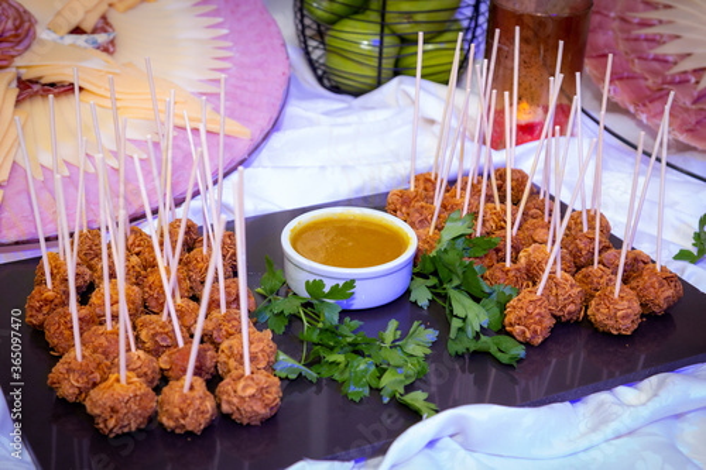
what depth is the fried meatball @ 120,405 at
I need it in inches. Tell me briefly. The depth is 24.1 in.
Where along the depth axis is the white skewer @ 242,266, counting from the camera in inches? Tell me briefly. Roughly 23.9 in.
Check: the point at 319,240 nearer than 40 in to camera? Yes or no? yes
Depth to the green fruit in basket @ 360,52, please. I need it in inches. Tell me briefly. Roughly 39.9 in.
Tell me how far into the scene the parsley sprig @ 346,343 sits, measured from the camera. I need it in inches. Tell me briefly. It's 26.6 in away.
